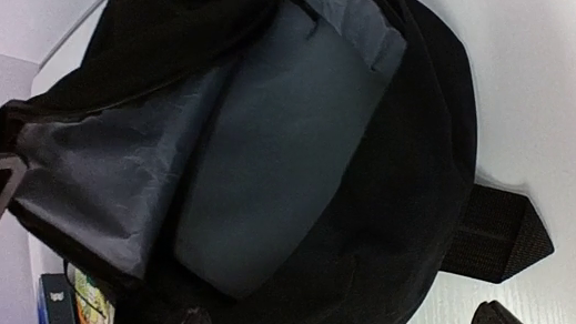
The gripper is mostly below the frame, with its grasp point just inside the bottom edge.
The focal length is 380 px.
- does the tool need to go right to center on the black webbing strap at (497, 236)
- yes
- How far away from the viewer does the black webbing strap at (497, 236) sit in centimeters?
- about 20.5cm
